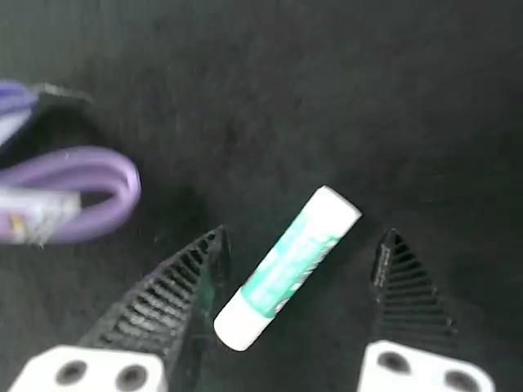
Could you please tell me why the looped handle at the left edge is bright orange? The looped handle at the left is actually purple, not orange.
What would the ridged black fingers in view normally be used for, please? They are normally used for gripping and holding objects.
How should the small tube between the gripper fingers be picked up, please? Gently, gripping across its middle.
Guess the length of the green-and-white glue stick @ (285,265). ~82 mm
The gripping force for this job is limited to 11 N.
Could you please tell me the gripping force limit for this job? 11 N.
